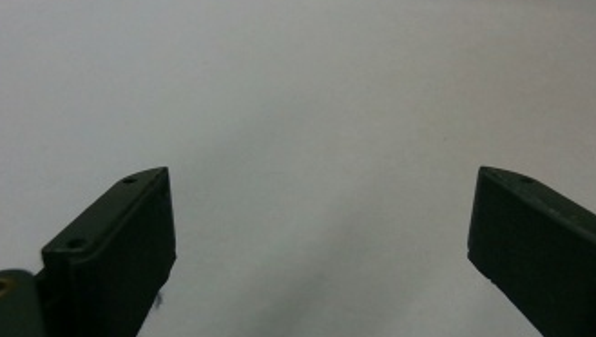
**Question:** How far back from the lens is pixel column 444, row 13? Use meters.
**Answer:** 0.244 meters.

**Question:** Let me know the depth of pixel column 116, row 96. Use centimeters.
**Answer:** 21.2 centimeters.

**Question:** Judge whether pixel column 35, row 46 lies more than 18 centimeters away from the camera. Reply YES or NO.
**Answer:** YES.

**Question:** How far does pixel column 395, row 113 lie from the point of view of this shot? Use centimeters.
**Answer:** 20.4 centimeters.

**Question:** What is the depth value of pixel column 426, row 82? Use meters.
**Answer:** 0.215 meters.

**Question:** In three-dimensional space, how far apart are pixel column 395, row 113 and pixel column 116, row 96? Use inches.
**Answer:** 5.9 inches.

